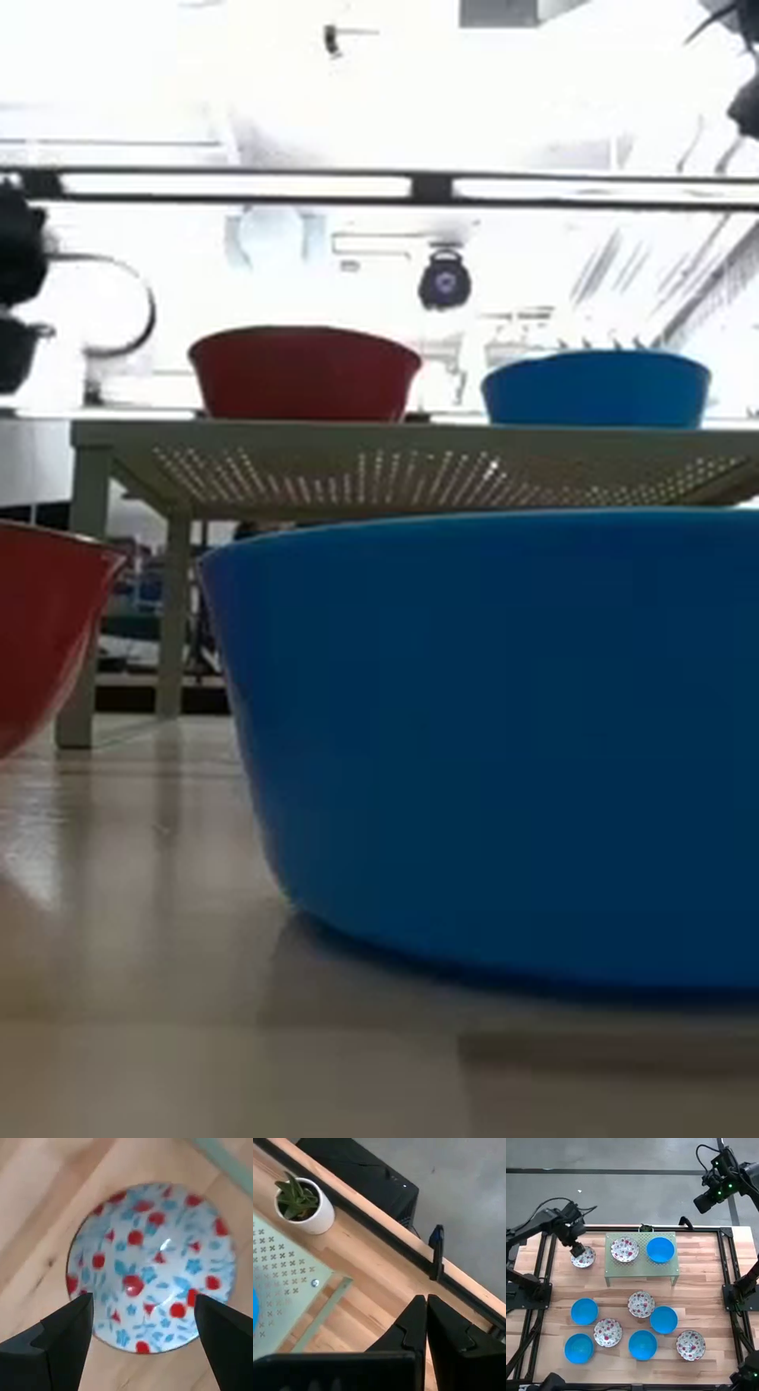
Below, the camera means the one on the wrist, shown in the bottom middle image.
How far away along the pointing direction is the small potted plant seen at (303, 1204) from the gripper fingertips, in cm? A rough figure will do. 27 cm more.
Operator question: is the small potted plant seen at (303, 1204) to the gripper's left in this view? yes
